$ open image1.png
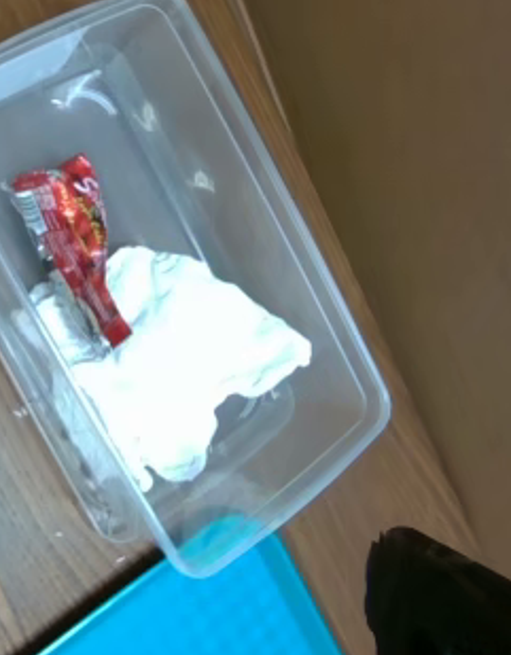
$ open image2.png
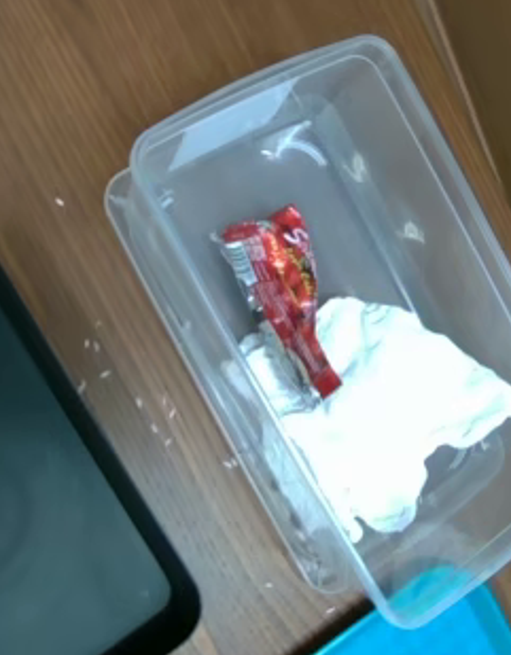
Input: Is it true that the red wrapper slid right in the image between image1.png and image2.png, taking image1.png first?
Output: yes
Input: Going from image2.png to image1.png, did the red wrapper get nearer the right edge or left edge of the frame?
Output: left edge
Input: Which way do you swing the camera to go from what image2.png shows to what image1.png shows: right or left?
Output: right
